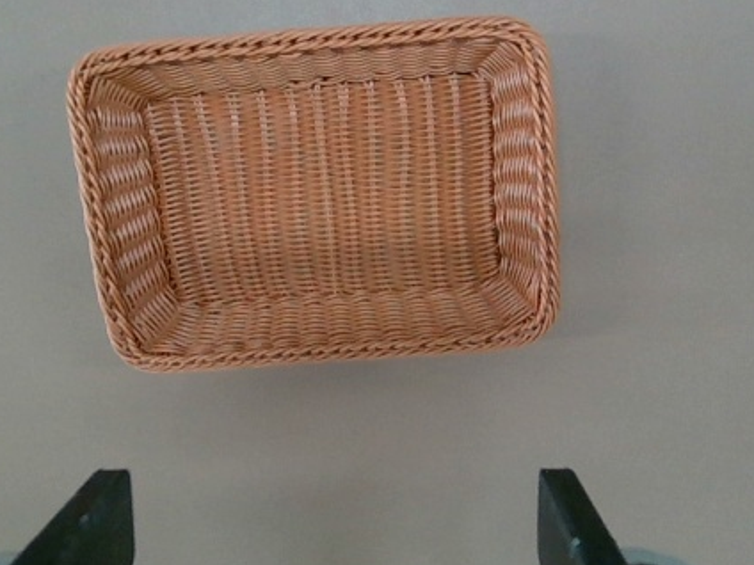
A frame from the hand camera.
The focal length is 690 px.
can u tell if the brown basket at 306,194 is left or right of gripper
left
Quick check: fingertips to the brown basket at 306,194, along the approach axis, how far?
roughly 15.4 inches
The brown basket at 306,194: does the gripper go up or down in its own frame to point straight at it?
up
